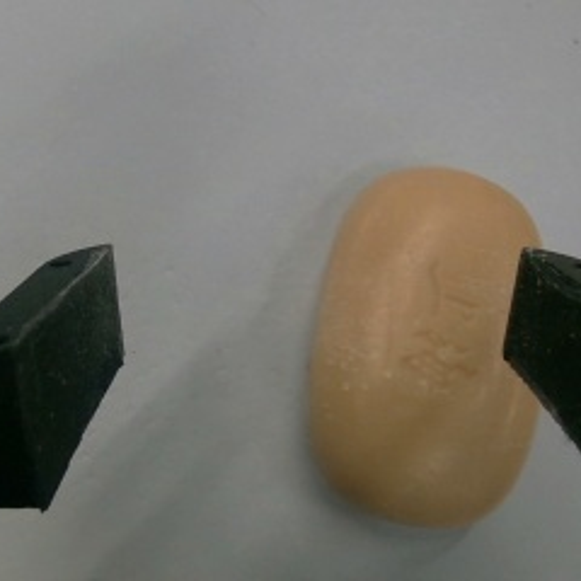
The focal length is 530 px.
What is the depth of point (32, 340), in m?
0.073
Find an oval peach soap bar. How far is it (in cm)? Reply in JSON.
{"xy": [422, 403], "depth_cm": 12.2}
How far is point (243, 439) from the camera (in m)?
0.145
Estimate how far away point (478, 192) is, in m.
0.139
